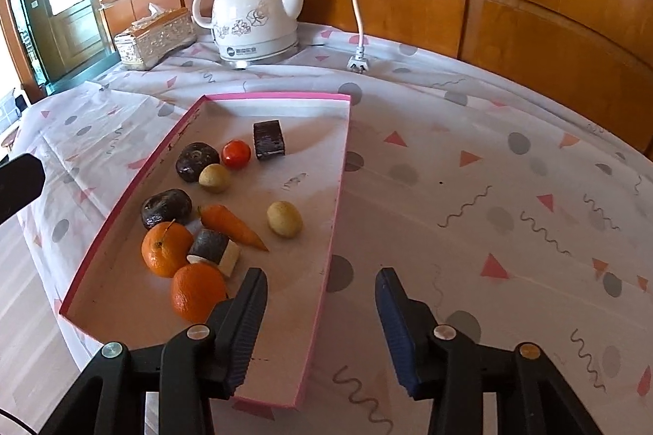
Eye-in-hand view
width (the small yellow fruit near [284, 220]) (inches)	1
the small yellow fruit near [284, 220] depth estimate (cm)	22
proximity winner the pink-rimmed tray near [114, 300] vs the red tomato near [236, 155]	pink-rimmed tray
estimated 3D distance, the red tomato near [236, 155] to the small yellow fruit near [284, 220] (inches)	4
